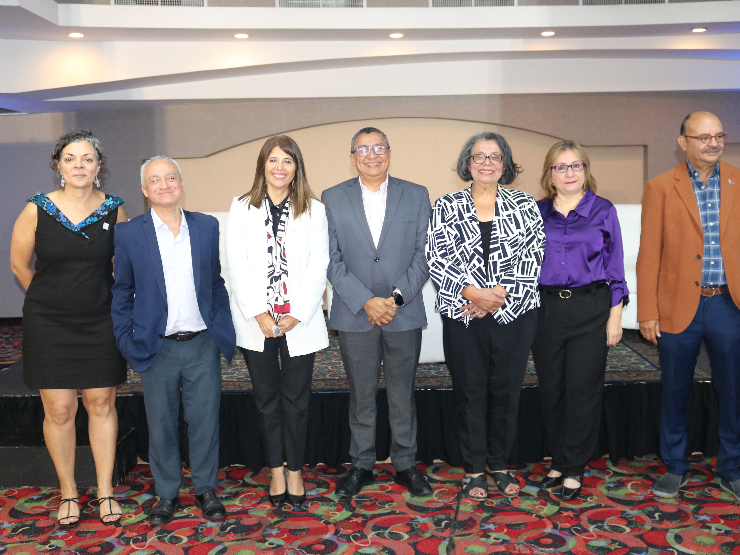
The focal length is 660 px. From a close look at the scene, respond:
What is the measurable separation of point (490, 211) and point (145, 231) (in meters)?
1.45

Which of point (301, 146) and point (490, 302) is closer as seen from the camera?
point (490, 302)

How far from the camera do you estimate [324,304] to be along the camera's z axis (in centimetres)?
712

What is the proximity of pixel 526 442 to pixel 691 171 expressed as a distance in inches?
60.4

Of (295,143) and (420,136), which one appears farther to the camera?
(420,136)

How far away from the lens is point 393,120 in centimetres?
714

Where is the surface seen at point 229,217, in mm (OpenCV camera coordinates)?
(-596, -254, 2813)

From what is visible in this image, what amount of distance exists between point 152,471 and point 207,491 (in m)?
0.26

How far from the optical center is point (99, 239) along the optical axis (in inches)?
108

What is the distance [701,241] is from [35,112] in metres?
7.01

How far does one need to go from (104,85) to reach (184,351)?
15.2ft

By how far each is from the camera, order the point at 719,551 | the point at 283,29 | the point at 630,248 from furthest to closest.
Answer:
the point at 283,29
the point at 630,248
the point at 719,551

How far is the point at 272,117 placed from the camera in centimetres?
709

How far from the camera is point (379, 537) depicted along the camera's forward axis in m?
2.72

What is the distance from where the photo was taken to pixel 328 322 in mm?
3022

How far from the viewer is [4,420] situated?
3680mm

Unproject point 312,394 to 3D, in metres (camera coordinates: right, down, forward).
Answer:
(-0.30, 0.62, 3.50)

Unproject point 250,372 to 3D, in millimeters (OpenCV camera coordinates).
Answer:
(-513, 405, 2831)

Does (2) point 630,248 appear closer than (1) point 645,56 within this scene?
Yes

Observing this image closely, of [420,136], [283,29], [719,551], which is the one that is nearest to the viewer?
[719,551]

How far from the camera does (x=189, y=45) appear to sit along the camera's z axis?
6277mm

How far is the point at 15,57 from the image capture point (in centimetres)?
616

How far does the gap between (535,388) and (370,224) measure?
1313 mm
